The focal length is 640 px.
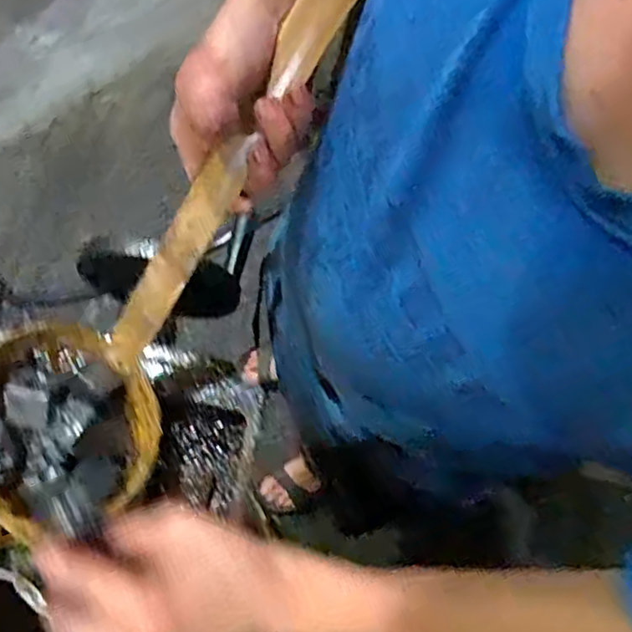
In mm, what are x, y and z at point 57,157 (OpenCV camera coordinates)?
(-645, -393, 1509)

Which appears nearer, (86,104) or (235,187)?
(235,187)

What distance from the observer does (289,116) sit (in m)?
0.354

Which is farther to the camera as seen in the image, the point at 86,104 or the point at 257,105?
the point at 86,104

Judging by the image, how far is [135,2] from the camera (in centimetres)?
172.1

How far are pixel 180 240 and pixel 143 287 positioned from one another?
4.8 cm

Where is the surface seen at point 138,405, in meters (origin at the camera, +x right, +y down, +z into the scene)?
(-0.126, 0.063, 0.436)

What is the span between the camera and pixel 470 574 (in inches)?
14.10

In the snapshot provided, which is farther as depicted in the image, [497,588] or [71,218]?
[71,218]

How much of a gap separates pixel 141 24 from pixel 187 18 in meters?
0.153

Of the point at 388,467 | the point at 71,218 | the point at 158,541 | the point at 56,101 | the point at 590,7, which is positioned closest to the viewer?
the point at 590,7

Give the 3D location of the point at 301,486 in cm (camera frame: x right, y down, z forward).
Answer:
(-1.5, 13.6, 51.6)

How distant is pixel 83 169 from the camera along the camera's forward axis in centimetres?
152.0

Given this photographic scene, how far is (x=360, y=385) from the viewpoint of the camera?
1.548ft

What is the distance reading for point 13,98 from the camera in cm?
158.3

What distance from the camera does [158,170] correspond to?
1.555m

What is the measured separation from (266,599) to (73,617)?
0.095 m

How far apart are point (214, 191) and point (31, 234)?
1228 mm

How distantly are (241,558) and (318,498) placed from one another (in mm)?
188

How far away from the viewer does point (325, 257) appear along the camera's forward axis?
398mm

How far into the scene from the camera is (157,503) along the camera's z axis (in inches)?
13.41

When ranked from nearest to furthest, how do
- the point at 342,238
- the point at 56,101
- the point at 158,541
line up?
1. the point at 158,541
2. the point at 342,238
3. the point at 56,101

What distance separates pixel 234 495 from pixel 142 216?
3.849ft
